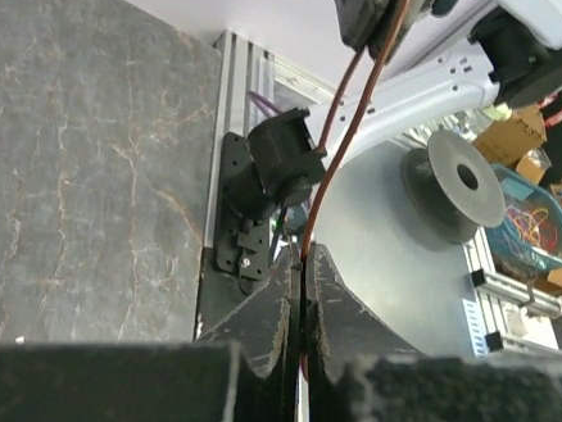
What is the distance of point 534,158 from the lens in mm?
2987

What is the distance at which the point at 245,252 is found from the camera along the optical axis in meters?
0.580

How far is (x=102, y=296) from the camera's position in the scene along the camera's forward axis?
47.4 centimetres

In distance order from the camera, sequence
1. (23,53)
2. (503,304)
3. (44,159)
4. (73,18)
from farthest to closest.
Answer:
(503,304), (73,18), (23,53), (44,159)

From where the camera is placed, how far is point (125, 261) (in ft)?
1.650

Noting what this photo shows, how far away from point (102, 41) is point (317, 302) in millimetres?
605

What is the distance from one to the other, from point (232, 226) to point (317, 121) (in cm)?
16.3

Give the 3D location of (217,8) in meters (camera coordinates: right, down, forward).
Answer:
(-0.094, -0.302, 0.743)

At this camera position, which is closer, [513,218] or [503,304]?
[503,304]

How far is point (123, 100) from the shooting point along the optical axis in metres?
0.594

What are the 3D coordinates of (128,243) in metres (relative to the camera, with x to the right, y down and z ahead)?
(-0.152, 0.032, 0.515)

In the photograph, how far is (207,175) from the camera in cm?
61.7

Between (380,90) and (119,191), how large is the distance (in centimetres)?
28.9

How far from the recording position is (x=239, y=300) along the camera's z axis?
1.832 ft

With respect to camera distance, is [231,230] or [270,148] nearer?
[270,148]

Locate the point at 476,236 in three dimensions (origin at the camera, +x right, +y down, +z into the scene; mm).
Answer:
(371, 49, 936)

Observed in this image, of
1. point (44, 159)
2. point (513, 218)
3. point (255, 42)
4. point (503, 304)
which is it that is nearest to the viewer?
point (44, 159)

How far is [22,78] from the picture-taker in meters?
0.528

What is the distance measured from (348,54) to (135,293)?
531 millimetres

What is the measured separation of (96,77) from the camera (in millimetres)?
586

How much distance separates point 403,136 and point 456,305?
1.111ft

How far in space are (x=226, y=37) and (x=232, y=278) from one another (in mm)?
397
